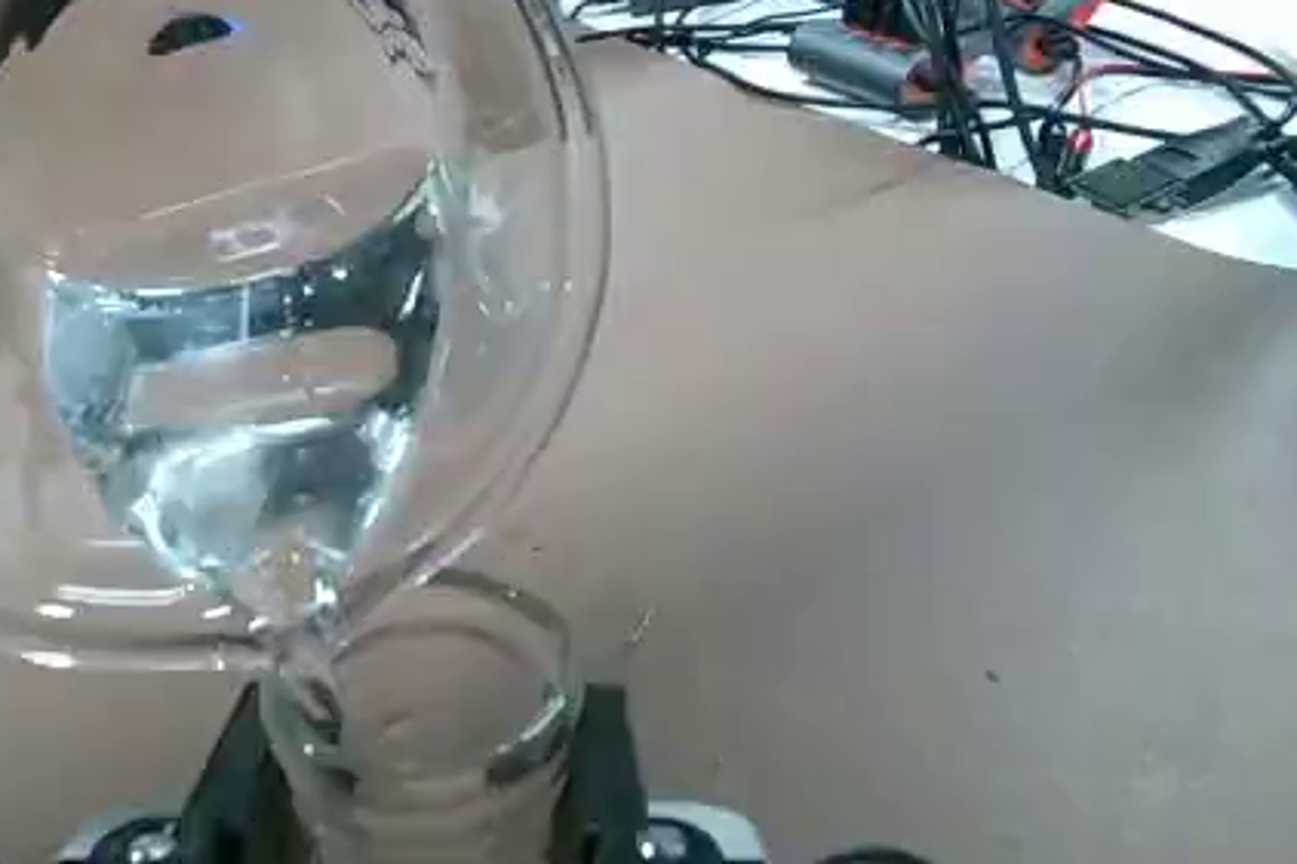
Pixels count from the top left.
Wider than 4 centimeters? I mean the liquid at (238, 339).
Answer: Yes.
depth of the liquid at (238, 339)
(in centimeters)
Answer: Approximately 18.9 centimeters.
